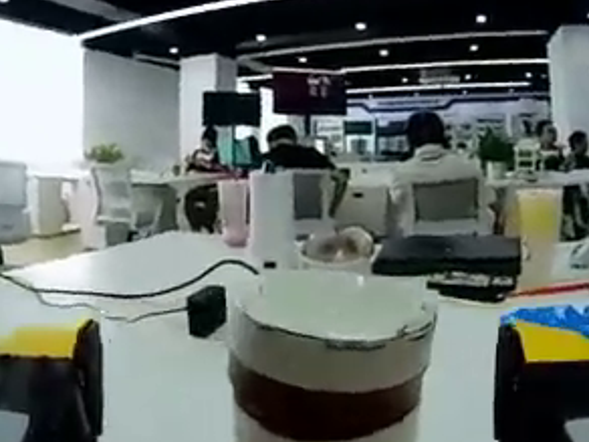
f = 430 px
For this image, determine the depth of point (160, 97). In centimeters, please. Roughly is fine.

616 centimeters.

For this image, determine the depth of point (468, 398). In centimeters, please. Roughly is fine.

41 centimeters.

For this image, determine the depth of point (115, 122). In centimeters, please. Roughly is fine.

543 centimeters.

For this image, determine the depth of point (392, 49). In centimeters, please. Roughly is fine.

524 centimeters.

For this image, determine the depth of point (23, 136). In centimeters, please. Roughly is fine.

430 centimeters.

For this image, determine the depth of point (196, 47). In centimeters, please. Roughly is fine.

588 centimeters.

